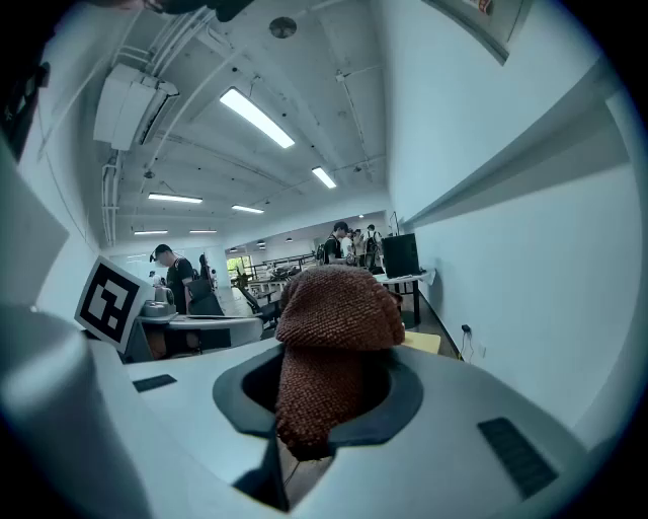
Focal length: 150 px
In this image, the depth of the cloth located at (330, 340) is roughly 0.2 feet.
In this image, the depth of point (340, 178) is roughly 14.5 feet.
In this image, the depth of point (273, 183) is roughly 13.9 feet.
